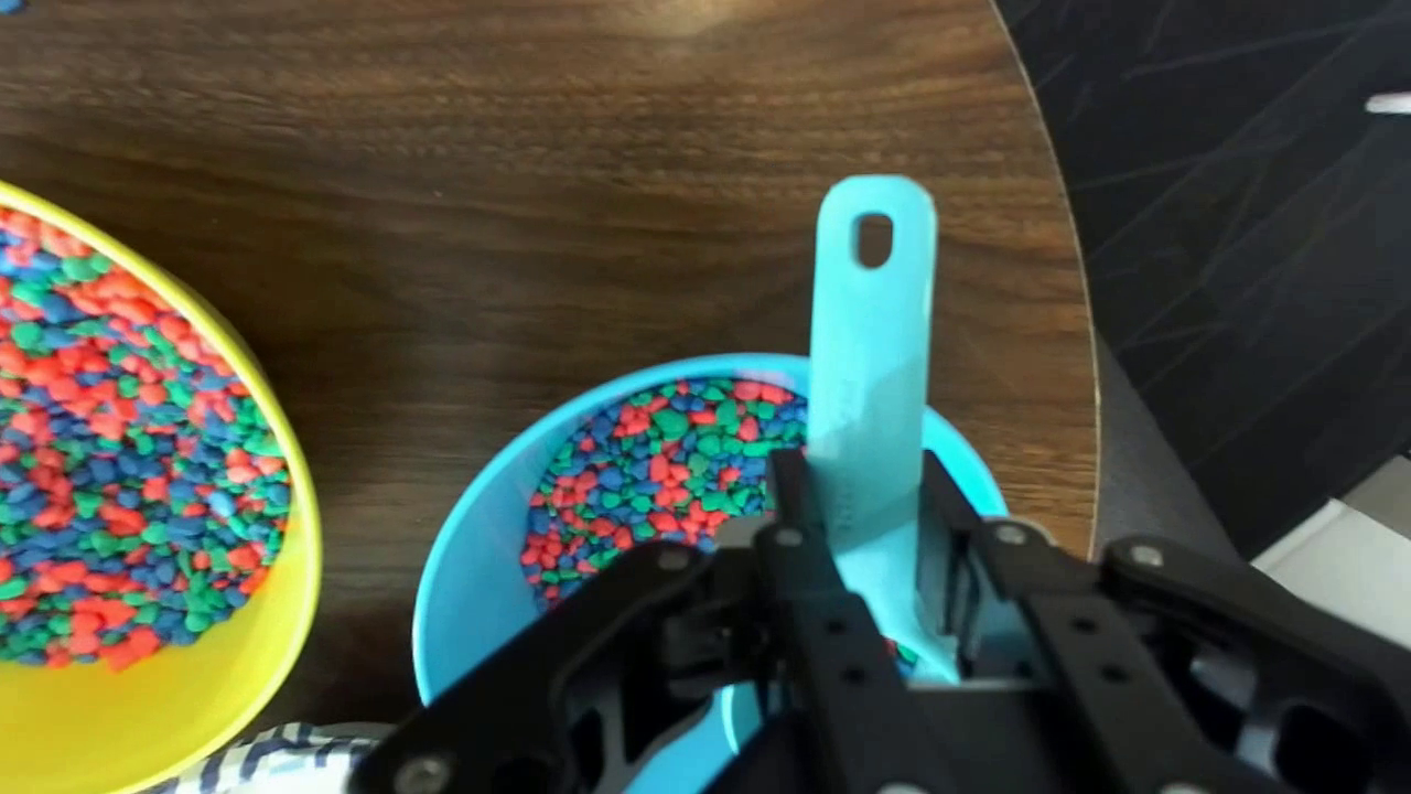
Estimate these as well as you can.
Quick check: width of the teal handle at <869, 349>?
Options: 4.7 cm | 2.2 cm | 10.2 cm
2.2 cm
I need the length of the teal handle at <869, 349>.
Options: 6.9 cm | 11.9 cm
6.9 cm
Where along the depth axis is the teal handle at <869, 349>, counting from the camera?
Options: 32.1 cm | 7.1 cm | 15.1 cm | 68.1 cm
15.1 cm
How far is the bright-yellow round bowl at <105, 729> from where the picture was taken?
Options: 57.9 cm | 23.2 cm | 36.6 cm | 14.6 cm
23.2 cm
